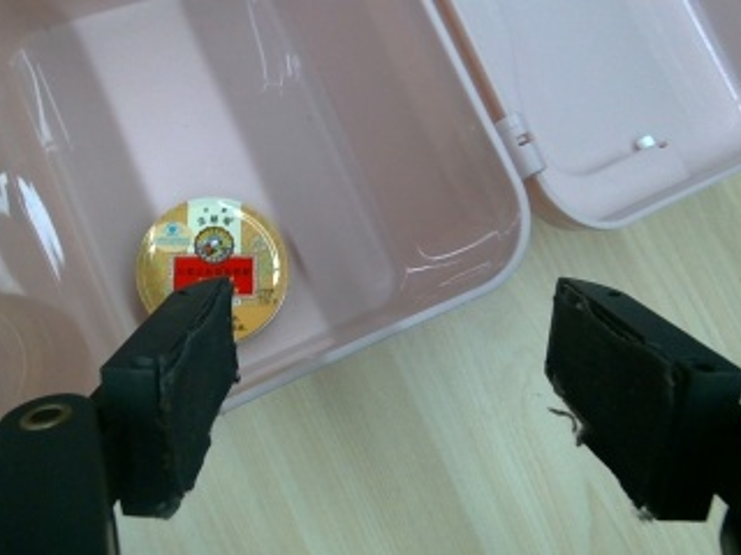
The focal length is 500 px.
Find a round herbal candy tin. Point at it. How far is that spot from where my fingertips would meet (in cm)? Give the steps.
Where the fingertips would meet: at (386, 315), depth ≈ 11.2 cm
Round herbal candy tin: at (211, 239), depth ≈ 23.4 cm
Forward = object depth − fingertip depth = 23.4 − 11.2 = 12.2 cm
Right of the fingertips ≈ -7.1 cm
Down from the fingertips ≈ -2.6 cm
Straight-line distance = √(forward² + right² + down²) = √(12.2² + (-7.1)² + (-2.6)²) = 14.4 cm
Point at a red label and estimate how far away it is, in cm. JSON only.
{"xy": [244, 276], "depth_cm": 23.4}
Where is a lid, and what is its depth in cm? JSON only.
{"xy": [644, 95], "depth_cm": 21.9}
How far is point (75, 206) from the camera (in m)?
0.252
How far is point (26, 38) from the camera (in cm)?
25.7
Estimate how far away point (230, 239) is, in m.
0.236
